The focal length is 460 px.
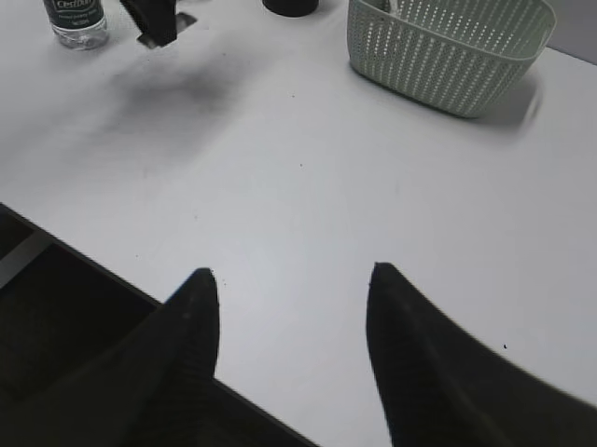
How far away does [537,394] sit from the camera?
6.7cm

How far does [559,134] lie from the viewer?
0.50 metres

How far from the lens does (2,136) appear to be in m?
0.44

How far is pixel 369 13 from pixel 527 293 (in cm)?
30.5

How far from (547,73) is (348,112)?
0.26 metres

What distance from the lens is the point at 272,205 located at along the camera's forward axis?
412mm

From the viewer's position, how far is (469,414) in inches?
2.42

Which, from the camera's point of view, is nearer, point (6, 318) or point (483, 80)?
point (483, 80)

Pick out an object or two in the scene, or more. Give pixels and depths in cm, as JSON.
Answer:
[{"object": "basket", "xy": [448, 47], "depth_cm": 44.1}, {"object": "bottle", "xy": [76, 19], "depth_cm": 49.8}]

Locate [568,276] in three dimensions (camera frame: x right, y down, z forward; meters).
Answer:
(0.226, 0.059, 0.390)

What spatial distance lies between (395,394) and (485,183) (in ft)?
1.27

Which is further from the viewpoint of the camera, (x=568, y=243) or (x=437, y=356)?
(x=568, y=243)

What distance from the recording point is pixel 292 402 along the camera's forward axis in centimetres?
31.4

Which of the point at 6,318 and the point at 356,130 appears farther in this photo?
the point at 6,318

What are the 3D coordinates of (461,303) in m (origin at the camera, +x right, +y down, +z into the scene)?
(0.128, 0.077, 0.367)

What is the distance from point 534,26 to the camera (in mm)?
497

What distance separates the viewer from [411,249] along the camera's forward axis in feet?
1.29

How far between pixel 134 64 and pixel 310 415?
412mm
